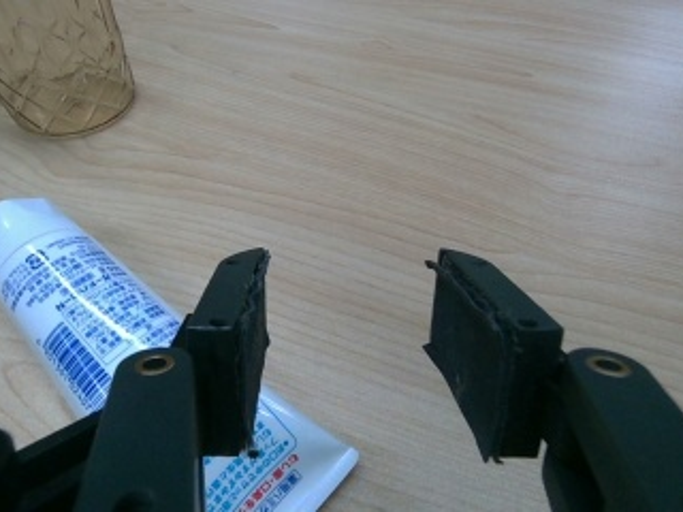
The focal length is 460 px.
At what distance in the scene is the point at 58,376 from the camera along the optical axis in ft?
0.46

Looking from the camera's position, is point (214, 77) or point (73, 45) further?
point (214, 77)

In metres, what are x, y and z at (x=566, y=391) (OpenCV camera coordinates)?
(0.034, 0.020, 0.071)

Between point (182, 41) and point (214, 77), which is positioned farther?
point (182, 41)

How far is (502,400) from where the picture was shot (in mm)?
78

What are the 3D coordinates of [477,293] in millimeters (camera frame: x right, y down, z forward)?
(25, 7, 89)

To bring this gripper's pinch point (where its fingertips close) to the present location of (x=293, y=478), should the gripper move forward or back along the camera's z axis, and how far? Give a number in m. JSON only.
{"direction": "forward", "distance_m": 0.027}

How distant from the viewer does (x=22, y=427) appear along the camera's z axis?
5.93 inches

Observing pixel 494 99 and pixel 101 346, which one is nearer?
pixel 101 346

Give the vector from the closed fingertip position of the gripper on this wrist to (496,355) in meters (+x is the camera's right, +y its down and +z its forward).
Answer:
(0.024, 0.008, -0.034)

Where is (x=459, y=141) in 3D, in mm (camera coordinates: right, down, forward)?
(64, -62, 256)

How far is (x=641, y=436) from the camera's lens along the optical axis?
0.189 feet

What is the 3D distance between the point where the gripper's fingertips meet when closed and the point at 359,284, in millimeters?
83

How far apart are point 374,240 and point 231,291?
130mm

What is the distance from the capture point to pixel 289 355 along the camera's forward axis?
0.569 ft

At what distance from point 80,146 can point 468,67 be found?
0.785 feet

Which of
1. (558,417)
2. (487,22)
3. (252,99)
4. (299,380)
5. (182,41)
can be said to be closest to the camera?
(558,417)

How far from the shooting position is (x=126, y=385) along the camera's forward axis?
0.06 meters

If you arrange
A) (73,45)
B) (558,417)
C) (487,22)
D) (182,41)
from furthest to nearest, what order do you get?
1. (487,22)
2. (182,41)
3. (73,45)
4. (558,417)

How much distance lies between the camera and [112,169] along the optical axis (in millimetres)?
231

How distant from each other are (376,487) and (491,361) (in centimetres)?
8.8

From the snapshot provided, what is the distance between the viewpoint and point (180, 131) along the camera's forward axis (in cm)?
25.2

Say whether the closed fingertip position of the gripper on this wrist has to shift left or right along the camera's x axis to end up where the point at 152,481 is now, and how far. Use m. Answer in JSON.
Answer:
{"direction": "left", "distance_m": 0.022}

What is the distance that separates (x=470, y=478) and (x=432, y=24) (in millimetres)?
302

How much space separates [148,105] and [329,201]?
0.432 ft

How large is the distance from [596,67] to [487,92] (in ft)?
0.27

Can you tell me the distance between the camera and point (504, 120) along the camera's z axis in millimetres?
269
